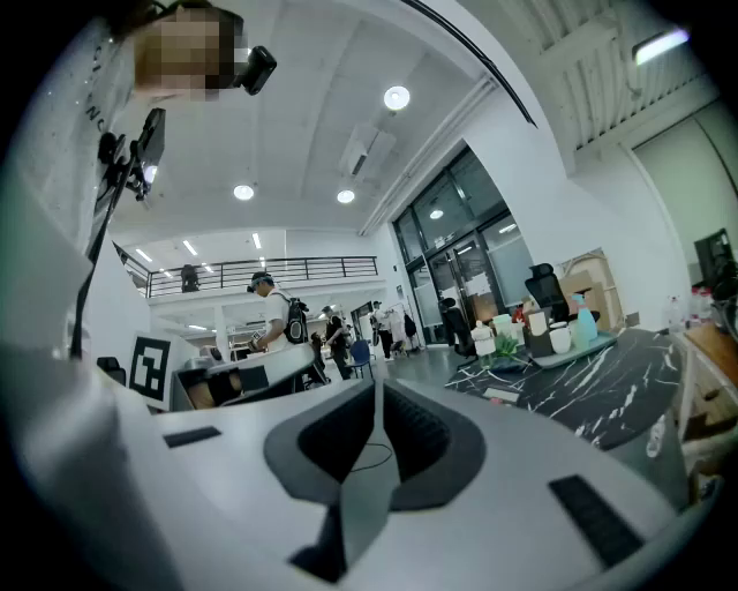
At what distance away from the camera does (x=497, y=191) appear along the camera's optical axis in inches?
107.22

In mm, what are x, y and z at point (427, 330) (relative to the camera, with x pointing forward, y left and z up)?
(5041, -1637, -1109)

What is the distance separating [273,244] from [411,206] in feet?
14.22

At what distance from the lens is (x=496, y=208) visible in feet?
9.20

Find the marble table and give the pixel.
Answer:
(610, 375)

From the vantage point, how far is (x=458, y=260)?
390.5 centimetres

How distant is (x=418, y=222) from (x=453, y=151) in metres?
2.13

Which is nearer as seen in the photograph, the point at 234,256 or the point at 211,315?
the point at 211,315

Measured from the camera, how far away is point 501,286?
3097mm

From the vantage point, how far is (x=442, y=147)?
3142 millimetres

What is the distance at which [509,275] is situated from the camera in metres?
2.91

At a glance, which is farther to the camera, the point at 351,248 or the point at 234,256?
the point at 351,248

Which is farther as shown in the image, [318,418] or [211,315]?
[211,315]

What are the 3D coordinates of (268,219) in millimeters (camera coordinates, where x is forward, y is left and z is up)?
(4322, 3000, 2121)

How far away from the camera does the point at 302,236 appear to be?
5.16 m

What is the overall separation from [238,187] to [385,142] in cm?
376.7

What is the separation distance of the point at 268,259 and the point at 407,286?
4.30 meters

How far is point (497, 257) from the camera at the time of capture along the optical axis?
10.101ft
